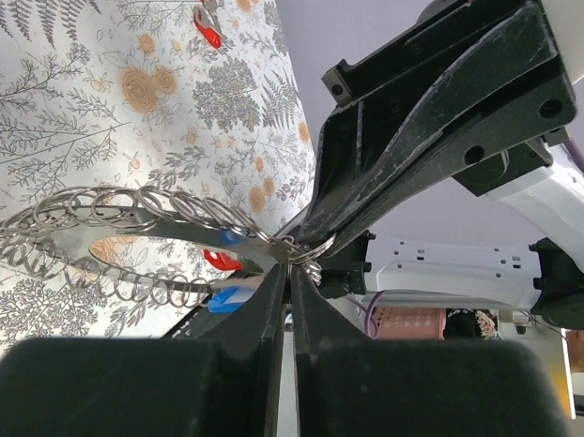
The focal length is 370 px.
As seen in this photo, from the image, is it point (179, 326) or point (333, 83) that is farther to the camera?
point (179, 326)

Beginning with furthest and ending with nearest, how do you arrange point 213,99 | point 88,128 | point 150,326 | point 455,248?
point 213,99
point 455,248
point 150,326
point 88,128

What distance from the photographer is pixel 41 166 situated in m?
0.285

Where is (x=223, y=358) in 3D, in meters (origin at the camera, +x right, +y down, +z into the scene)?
(-0.007, 0.014, 0.037)

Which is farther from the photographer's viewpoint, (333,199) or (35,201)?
(35,201)

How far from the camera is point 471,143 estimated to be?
6.01 inches

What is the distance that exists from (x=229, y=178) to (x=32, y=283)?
264 millimetres

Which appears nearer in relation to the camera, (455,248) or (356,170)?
(356,170)

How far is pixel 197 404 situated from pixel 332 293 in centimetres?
46.1

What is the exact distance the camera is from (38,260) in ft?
0.902

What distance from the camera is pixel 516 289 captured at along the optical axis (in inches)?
15.79

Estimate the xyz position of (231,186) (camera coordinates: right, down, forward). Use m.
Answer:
(-0.081, -0.043, 0.490)

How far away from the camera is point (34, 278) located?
272mm

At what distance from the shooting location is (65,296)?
0.290 metres

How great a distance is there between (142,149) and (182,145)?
0.057 m

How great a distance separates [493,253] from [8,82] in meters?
0.495

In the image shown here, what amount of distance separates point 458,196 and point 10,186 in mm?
704

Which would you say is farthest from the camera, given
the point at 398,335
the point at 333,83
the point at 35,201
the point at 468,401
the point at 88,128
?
the point at 398,335

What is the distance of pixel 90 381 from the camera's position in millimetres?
32

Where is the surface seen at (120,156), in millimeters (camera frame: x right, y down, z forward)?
(-163, -59, 347)

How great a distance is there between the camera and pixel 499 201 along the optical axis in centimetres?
30.3

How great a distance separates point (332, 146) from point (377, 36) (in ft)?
1.864

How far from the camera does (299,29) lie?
0.697m
